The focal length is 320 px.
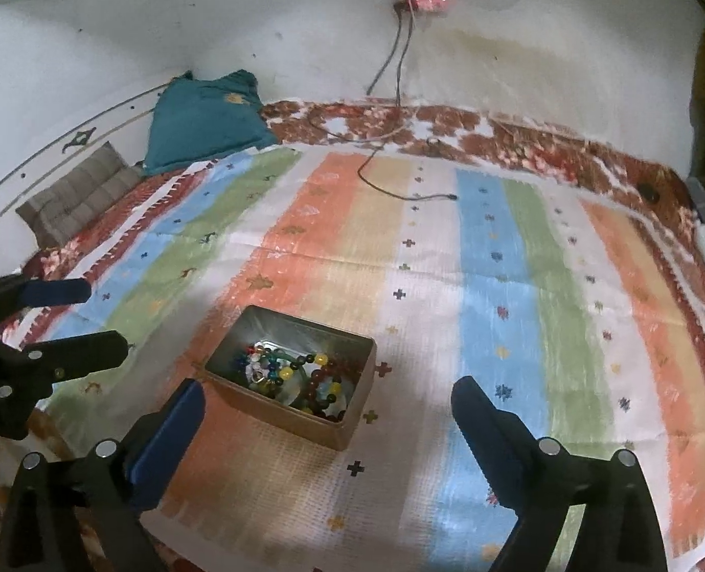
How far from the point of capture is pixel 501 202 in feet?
1.903

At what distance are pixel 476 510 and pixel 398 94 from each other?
3.647 ft

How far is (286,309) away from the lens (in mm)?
390

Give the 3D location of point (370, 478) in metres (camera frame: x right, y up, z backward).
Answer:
(0.019, -0.170, -0.241)

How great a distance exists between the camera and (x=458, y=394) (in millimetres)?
105

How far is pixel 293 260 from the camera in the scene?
45.8 centimetres

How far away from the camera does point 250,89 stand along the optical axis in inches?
39.29

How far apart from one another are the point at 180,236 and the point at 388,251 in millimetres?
379

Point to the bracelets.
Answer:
(303, 378)

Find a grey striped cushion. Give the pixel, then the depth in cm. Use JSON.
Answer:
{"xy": [77, 193], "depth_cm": 58.5}

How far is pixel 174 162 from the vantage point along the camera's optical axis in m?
0.752

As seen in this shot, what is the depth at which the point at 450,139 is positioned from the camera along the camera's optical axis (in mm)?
797

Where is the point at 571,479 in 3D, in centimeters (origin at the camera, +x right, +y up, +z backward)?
(5.5, -4.6, -5.2)

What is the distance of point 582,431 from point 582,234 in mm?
433

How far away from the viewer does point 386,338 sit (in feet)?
1.181

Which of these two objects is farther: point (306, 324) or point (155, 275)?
point (155, 275)

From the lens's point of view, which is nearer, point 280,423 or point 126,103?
point 280,423

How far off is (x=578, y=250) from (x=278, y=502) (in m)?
0.608

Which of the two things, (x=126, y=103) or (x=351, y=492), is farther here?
(x=126, y=103)
